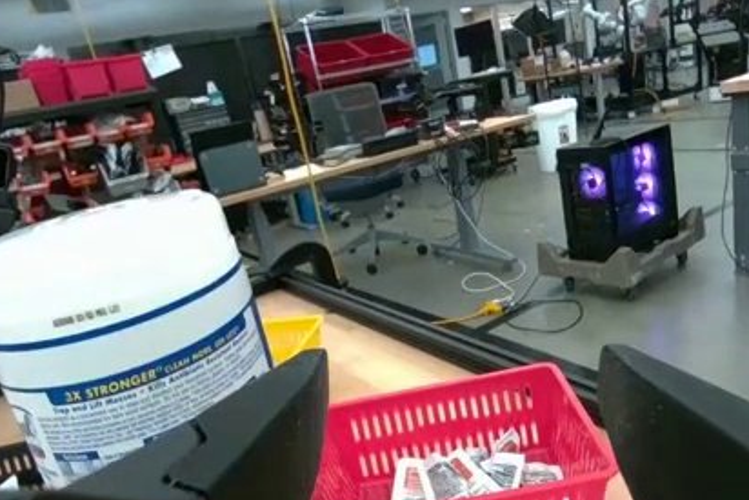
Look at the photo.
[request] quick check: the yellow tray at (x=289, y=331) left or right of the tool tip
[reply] left
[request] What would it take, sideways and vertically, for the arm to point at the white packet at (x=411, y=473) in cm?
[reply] left by 0.5 cm, then down by 17.6 cm
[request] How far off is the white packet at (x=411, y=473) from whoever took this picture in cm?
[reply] ~34.1 cm
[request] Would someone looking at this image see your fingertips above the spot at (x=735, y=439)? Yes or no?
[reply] yes
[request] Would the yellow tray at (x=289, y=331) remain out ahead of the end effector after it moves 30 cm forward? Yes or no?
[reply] yes
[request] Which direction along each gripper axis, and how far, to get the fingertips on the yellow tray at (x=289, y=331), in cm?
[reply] left by 11.3 cm, then down by 18.6 cm, then forward by 38.4 cm
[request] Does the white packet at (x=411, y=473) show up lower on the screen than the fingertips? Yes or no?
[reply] yes
